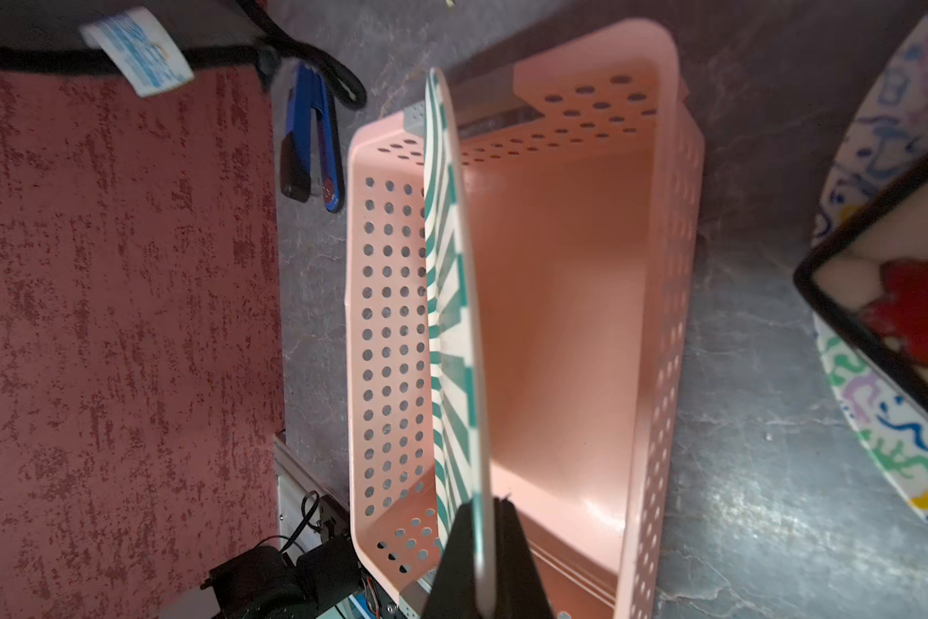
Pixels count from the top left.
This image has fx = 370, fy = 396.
Please find the distance between the label and the gripper's fingertips. Reply in plain English.
Answer: The label lies roughly 24.6 cm from the fingertips.
